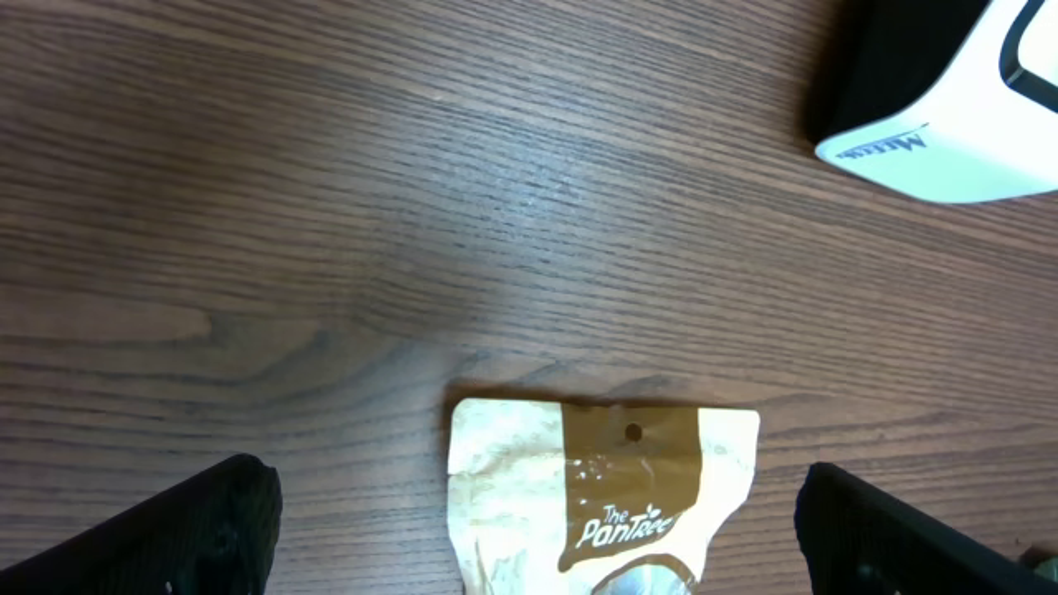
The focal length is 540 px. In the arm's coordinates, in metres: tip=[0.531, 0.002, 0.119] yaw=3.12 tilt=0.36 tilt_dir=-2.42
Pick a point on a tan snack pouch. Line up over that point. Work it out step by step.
Tan snack pouch: pixel (597, 490)
Going straight down, the gripper lands at: (444, 319)
Offset right in the picture ≈ 0.053 m
Offset up in the picture ≈ -0.062 m
Picture right, in the arm's axes = (cos(yaw), sin(yaw)) = (cos(3.12), sin(3.12)) = (-1.000, 0.022)
Picture up, in the arm's axes = (-sin(yaw), cos(yaw)) = (-0.022, -1.000)
Move = offset right · picture right + offset up · picture up = 0.053 · (-1.000, 0.022) + (-0.062) · (-0.022, -1.000) = (-0.052, 0.063) m
New position = tip + move = (0.531, 0.002) + (-0.052, 0.063) = (0.479, 0.065) m
Distance to move = √((-0.052)² + 0.063²) = 0.082 m
Lined up before moving (within 0.02 m)? 0.082 ≥ 0.02, so no
